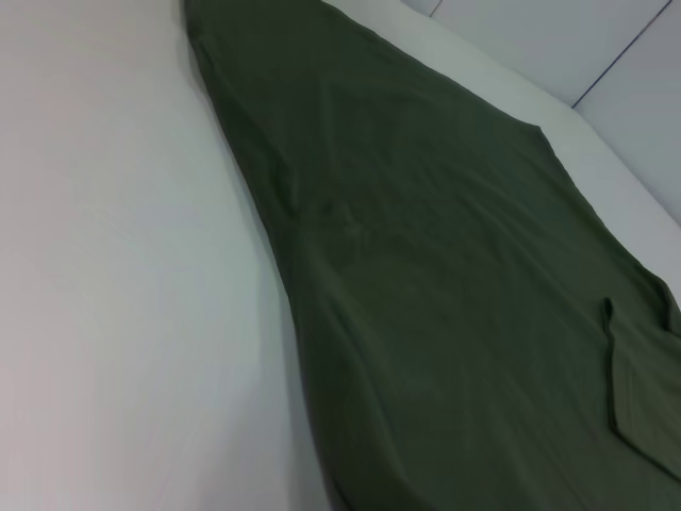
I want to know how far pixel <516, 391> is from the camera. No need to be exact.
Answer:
About 36 cm
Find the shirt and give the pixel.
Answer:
<447, 277>
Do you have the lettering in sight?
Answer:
Nope
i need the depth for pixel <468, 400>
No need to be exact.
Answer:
About 32 cm
